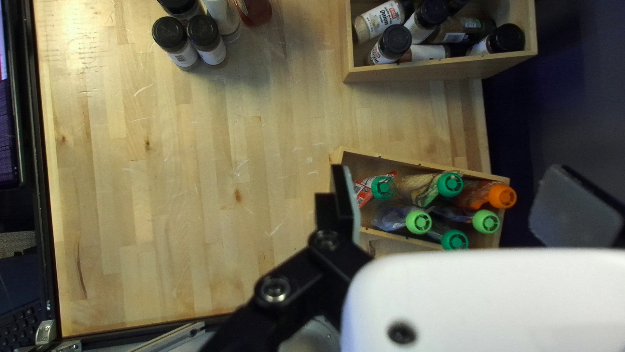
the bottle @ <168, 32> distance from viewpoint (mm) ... 478
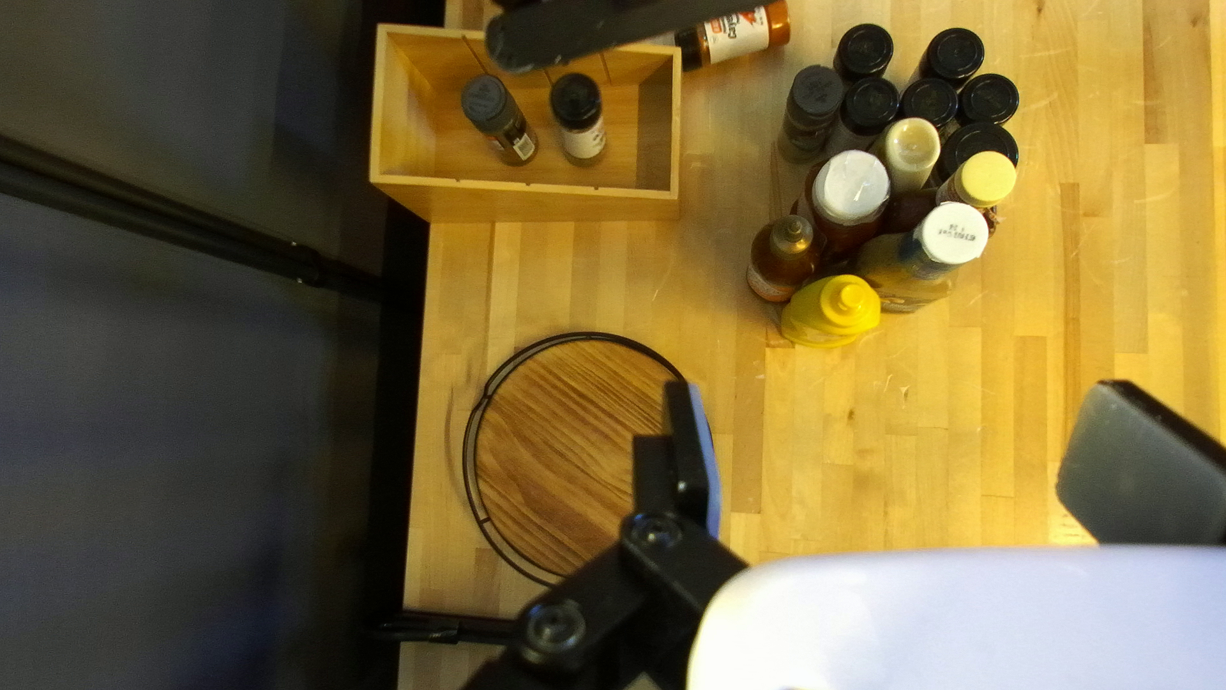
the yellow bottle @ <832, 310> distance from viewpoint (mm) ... 517
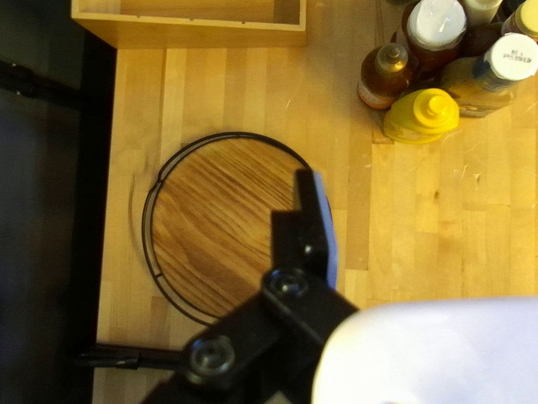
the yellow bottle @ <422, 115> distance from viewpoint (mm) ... 517
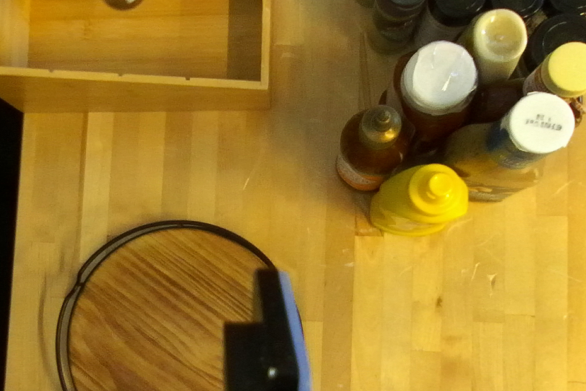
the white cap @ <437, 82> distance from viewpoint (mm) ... 511
